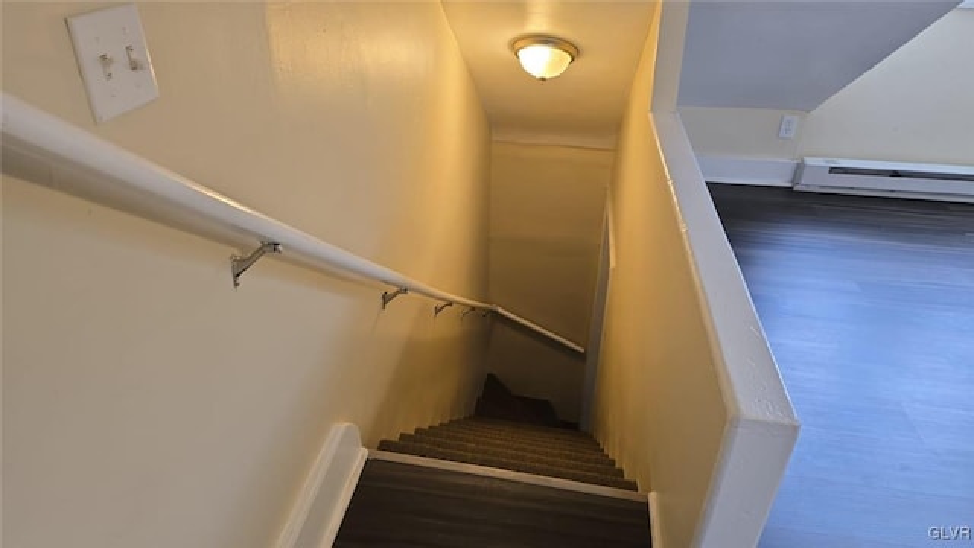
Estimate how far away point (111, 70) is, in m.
0.650
